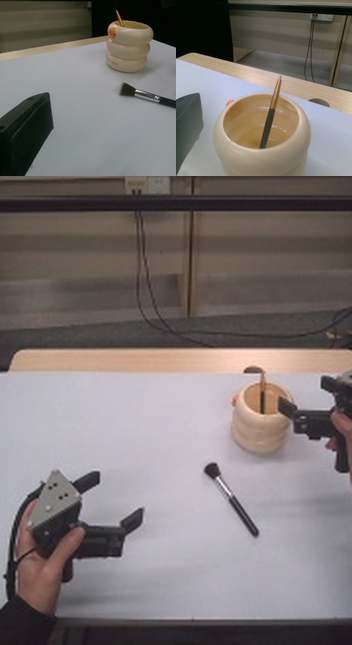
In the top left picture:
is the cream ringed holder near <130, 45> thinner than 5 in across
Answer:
yes
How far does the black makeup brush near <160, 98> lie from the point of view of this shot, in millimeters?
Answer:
approx. 283 mm
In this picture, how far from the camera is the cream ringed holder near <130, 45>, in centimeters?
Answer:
approx. 33.3 cm
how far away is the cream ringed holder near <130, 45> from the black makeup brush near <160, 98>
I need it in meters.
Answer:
approx. 0.128 m
